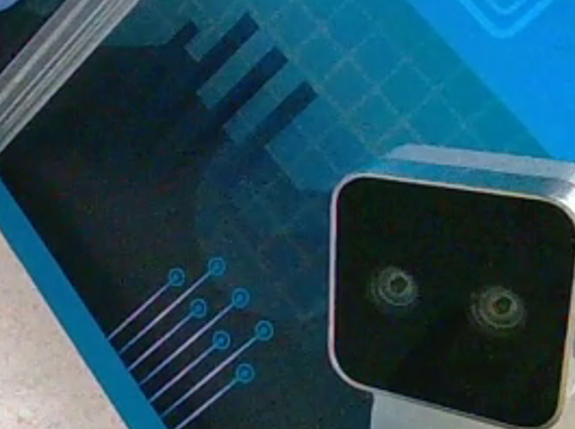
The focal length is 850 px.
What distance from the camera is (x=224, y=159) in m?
0.772

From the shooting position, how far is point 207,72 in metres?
0.781

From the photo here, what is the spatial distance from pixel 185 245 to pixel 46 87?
8.72 inches

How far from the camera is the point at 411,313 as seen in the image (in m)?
0.142

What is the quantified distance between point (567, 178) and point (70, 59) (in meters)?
0.749

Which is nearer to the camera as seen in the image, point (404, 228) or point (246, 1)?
point (404, 228)

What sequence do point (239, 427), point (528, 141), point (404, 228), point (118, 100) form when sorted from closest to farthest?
point (404, 228) < point (528, 141) < point (239, 427) < point (118, 100)

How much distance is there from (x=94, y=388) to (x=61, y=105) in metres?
0.296

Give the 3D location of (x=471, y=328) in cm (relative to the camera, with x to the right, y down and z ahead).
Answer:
(2.9, 1.8, 13.7)

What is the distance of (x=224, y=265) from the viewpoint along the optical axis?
76.9 centimetres

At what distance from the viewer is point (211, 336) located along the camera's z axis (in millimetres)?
770

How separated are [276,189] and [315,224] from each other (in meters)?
0.048

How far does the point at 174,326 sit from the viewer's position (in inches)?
30.92

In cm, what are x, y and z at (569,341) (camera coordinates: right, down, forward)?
(4.2, 1.9, 13.2)

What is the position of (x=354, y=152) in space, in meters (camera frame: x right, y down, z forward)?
(0.055, -0.052, 0.728)

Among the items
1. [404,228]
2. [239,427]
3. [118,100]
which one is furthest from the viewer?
[118,100]

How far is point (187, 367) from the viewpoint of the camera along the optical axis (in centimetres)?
77.9

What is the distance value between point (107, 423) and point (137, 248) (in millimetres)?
179

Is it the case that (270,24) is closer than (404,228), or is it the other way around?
(404,228)

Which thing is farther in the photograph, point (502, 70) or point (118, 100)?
point (118, 100)

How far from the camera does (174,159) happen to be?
0.792m

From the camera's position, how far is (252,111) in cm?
76.4

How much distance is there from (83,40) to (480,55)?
1.235 feet
